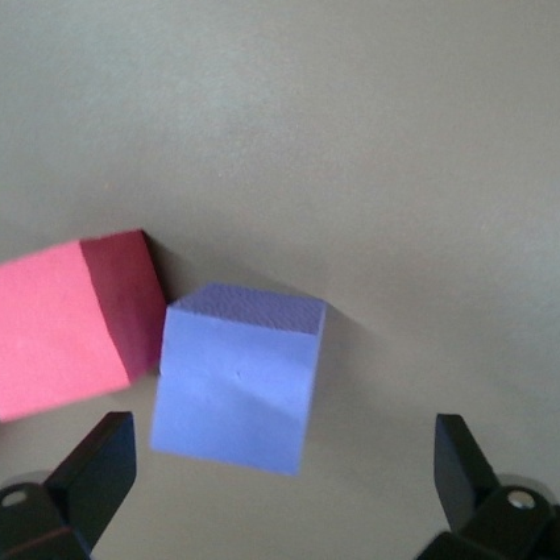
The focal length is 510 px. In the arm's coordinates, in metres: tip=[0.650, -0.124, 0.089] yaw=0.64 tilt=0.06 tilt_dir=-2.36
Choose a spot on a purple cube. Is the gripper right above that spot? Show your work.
Purple cube: at (237, 377)
Going straight down, the gripper lands at: (294, 401)
Offset right in the picture ≈ -0.022 m
Offset up in the picture ≈ 0.010 m
Picture right, in the arm's axes = (cos(yaw), sin(yaw)) = (cos(0.64), sin(0.64)) = (0.802, 0.597)
Picture up, in the arm's axes = (-sin(yaw), cos(yaw)) = (-0.597, 0.802)
Move = offset right × picture right + offset up × picture up = -0.022 × (0.802, 0.597) + 0.010 × (-0.597, 0.802) = (-0.024, -0.005) m
New position = tip + move = (0.650, -0.124) + (-0.024, -0.005) = (0.626, -0.129) m
Length of the move = √((-0.024)² + (-0.005)²) = 0.025 m
Lined up (within 0.02 m)? 0.025 ≥ 0.02, so no
